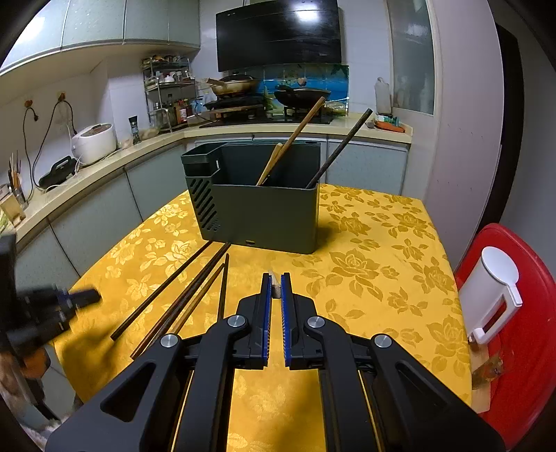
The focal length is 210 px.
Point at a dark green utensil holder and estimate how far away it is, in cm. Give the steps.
Location: (258, 212)
Edges: (247, 246), (252, 141)
Size in the image = √((252 − 247)² + (246 − 141)²) = 105 px
True size ≈ 17.3 cm
Depth = focal length × true size ÷ size in the image = 210 × 17.3 ÷ 105 = 34.6 cm
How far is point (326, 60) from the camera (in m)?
0.983
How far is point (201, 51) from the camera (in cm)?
119.7
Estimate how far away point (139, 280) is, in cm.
30.0
